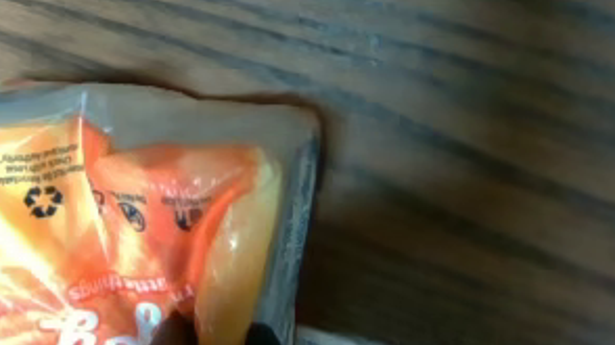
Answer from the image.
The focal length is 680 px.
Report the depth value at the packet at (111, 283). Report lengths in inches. ~3.7 inches.
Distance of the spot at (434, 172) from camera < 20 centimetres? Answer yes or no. Yes.
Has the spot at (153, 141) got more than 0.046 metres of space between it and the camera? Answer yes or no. Yes.
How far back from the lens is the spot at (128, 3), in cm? ~9.9 centimetres.
